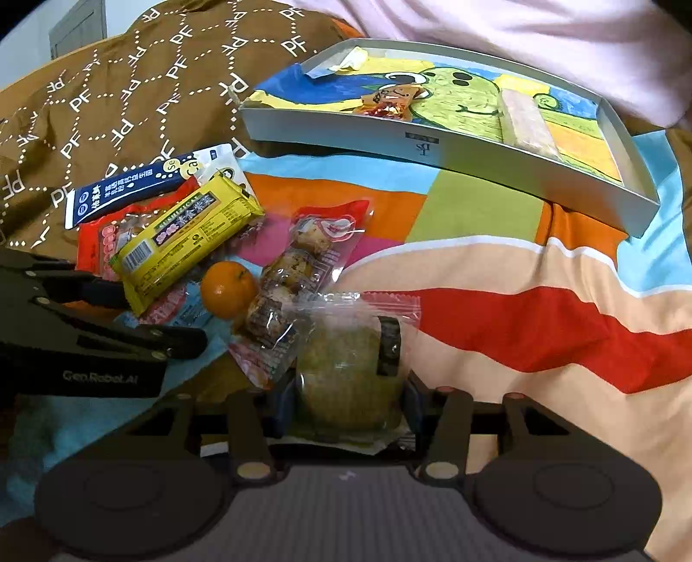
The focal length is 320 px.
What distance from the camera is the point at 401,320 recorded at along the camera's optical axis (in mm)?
128

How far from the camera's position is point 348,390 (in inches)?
4.57

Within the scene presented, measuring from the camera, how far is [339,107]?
0.280 metres

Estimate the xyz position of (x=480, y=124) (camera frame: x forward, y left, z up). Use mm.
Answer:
(246, -122, 162)

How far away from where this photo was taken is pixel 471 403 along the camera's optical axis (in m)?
0.085

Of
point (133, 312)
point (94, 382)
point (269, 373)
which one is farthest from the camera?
point (133, 312)

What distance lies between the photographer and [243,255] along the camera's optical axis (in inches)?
8.46

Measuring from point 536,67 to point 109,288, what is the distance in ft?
1.663

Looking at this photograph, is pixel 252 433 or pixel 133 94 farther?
pixel 133 94

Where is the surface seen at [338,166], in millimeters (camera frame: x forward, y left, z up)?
(241, 8, 106)

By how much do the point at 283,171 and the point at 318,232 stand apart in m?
0.105

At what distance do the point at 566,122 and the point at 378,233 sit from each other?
27.3 cm

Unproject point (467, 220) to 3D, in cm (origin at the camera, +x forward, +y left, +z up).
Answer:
(19.4, -7.8, 5.1)

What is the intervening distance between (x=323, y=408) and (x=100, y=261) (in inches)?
8.84

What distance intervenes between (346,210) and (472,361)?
12.4cm

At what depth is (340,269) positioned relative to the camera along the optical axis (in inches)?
7.50

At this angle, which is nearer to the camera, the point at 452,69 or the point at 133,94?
the point at 133,94

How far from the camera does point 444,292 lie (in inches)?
7.30

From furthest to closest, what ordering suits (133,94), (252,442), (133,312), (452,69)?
1. (452,69)
2. (133,94)
3. (133,312)
4. (252,442)

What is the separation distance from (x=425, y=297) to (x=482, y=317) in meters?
0.036

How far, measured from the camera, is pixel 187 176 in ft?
0.800

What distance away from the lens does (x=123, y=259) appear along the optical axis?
0.178m

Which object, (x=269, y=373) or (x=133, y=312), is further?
(x=133, y=312)
